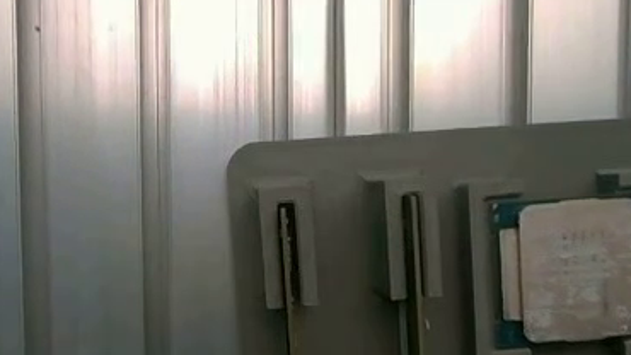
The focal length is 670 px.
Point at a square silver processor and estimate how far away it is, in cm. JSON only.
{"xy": [578, 258], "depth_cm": 20.4}
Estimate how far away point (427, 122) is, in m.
0.221
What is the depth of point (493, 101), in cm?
22.2
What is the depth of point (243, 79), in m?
0.219
